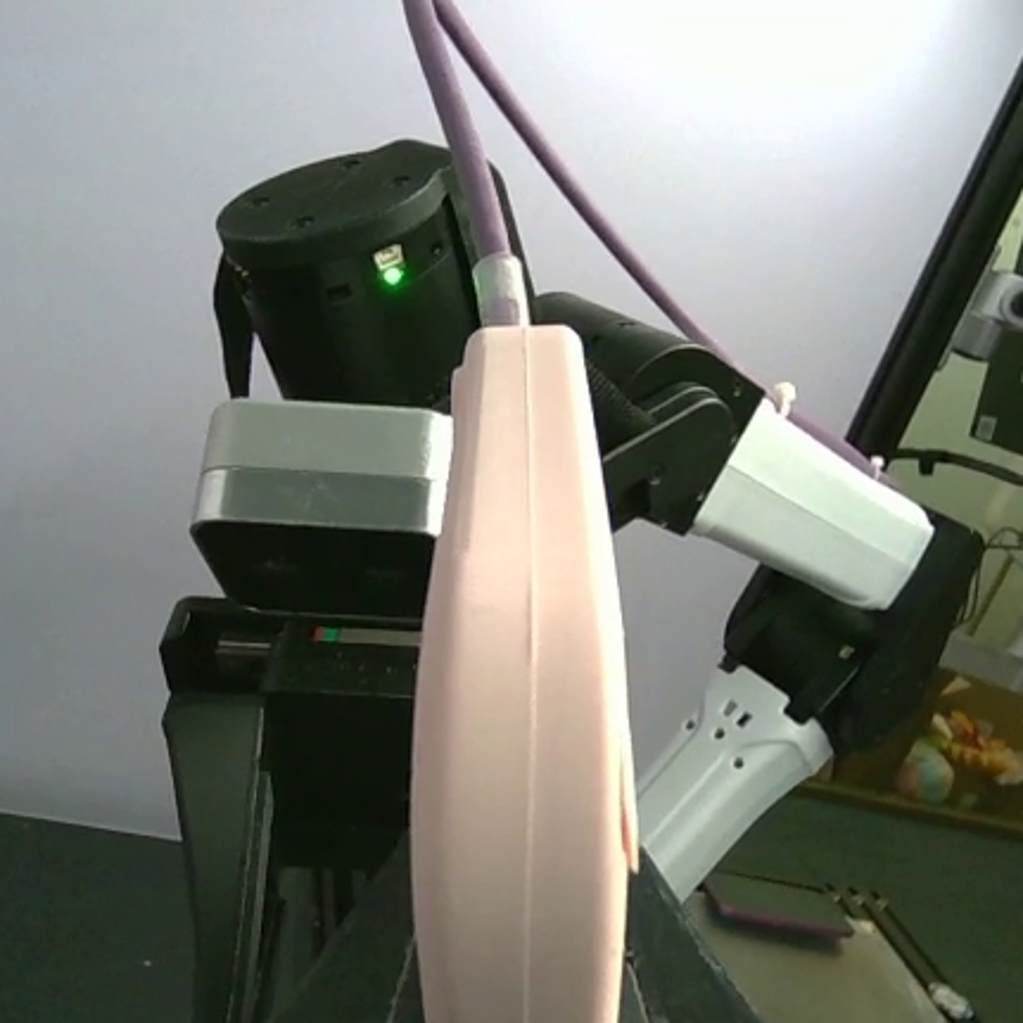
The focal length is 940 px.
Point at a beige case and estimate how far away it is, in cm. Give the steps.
Pixel: (525, 846)
Edge pixels: (416, 722), (627, 722)
Apparent size = 627 − 416 = 211 px
Physical size ≈ 1.5 cm
Depth = focal length × physical size / apparent size = 940 × 1.5 / 211 = 6.7 cm
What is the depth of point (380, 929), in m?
0.073
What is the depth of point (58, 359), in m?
0.605
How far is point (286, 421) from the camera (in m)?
0.151
